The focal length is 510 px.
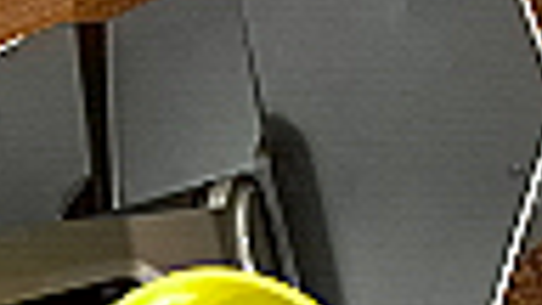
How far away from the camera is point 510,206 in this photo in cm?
36.5

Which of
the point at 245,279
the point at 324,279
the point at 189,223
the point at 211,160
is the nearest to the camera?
the point at 245,279

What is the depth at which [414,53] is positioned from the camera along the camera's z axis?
0.415 metres

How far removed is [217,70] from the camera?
0.540 m

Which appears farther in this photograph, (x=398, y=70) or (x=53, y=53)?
(x=53, y=53)

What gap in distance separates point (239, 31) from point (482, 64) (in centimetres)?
24.5

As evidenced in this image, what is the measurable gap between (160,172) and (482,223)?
32.7 cm

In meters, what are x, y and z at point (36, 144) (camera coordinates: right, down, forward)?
(-0.256, -0.009, 0.572)

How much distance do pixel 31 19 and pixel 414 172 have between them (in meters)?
0.656

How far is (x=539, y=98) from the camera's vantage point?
14.90 inches

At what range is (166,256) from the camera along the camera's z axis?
299 mm

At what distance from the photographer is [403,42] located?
0.420 meters

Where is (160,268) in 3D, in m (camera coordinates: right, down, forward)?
(-0.063, 0.067, 0.293)

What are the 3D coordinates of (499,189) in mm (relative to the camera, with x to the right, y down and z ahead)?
(170, 27, 371)

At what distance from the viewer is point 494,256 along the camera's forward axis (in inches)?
14.27

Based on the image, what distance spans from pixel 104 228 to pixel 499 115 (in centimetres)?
29.3

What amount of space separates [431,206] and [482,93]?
9.6 centimetres

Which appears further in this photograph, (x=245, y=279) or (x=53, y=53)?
(x=53, y=53)

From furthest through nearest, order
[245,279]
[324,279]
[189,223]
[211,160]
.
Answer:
[211,160], [324,279], [189,223], [245,279]

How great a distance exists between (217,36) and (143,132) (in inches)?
5.17

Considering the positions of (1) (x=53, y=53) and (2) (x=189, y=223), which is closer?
(2) (x=189, y=223)

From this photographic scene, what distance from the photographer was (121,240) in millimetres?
274

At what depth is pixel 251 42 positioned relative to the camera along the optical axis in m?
0.482
